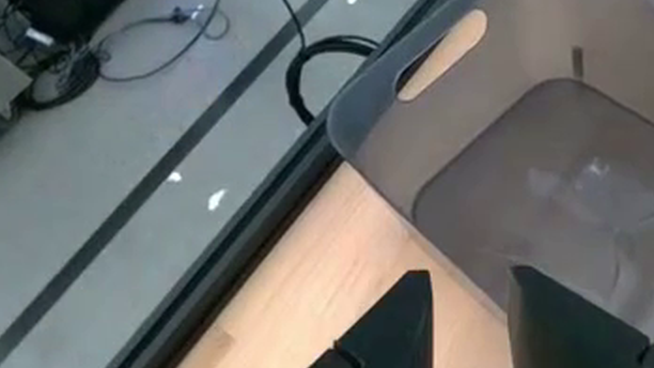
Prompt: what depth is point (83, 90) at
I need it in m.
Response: 2.014 m

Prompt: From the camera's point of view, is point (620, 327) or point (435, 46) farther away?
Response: Point (435, 46)

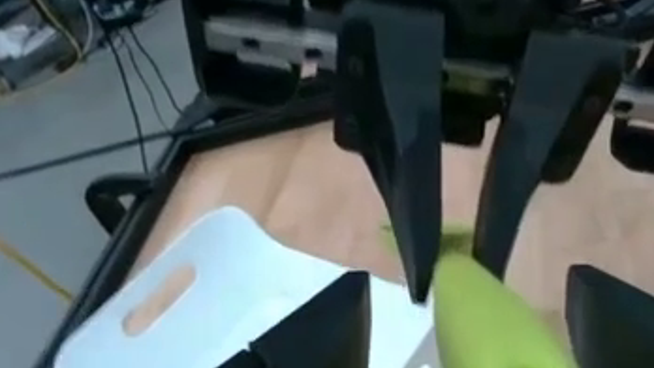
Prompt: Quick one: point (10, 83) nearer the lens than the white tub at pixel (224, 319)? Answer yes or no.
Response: No

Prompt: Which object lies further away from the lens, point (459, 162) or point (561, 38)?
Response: Point (459, 162)

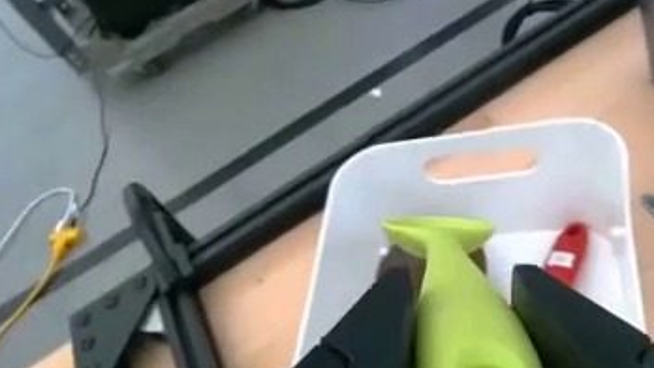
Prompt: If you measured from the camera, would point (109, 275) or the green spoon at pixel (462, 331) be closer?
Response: The green spoon at pixel (462, 331)

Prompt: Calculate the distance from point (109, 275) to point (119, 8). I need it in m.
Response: 0.964 m

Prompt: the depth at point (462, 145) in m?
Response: 0.288 m

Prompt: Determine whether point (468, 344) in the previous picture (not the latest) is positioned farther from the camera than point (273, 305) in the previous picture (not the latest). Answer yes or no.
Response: No

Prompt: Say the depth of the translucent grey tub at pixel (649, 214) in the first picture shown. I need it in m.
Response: 0.251 m

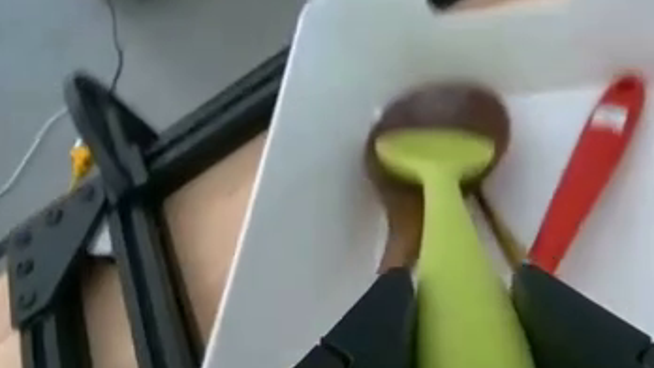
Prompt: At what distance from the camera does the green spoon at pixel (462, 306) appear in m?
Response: 0.092 m

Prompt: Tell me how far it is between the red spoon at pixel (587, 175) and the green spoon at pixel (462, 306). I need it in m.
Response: 0.138 m

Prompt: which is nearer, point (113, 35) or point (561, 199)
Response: Point (561, 199)

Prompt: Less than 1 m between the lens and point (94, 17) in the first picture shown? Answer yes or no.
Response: No

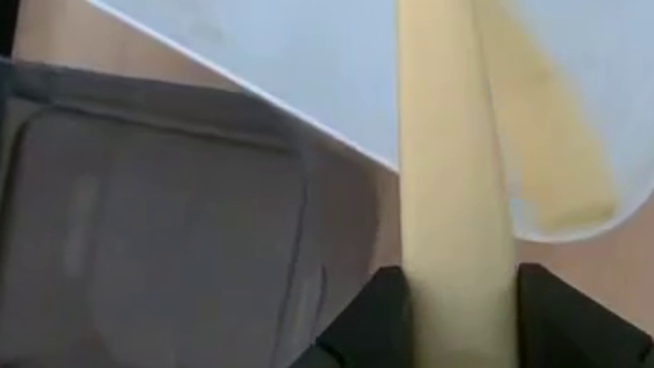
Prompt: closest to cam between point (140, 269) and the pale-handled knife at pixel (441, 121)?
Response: The pale-handled knife at pixel (441, 121)

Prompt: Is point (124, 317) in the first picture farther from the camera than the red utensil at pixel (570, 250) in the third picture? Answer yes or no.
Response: Yes

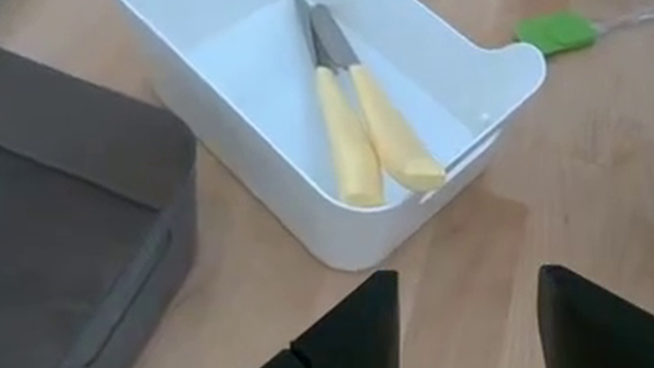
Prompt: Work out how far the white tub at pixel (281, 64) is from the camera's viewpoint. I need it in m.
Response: 0.377 m

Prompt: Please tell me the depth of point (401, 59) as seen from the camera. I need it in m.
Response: 0.365 m

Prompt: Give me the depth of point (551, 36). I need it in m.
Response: 0.398 m

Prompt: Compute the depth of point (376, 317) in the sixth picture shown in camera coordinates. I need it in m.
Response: 0.083 m

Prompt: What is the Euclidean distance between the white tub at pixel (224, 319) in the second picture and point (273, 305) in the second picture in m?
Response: 0.034 m

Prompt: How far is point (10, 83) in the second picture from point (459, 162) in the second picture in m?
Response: 4.349 m

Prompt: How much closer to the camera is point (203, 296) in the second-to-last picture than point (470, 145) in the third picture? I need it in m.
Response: 0.039 m

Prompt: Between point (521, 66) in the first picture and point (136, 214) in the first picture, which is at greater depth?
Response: Point (136, 214) in the first picture

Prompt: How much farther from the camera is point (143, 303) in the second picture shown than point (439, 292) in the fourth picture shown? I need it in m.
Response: 0.296 m

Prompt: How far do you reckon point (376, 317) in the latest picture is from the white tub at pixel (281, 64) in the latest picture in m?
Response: 0.309 m

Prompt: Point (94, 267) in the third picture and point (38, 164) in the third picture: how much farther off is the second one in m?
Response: 0.463 m

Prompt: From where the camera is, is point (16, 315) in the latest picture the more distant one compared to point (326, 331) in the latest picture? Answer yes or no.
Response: Yes

